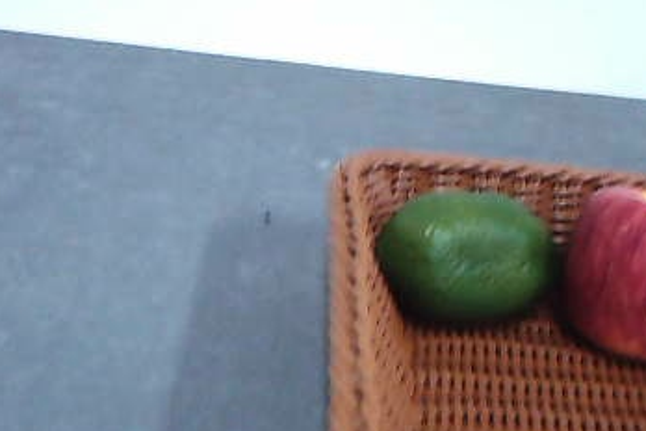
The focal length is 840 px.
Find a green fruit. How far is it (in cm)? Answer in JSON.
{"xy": [463, 255], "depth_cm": 34.5}
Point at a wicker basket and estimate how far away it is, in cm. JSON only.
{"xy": [439, 404], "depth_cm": 32.9}
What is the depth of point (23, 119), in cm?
53.4
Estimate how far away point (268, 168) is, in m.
0.523
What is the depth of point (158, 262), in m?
0.414
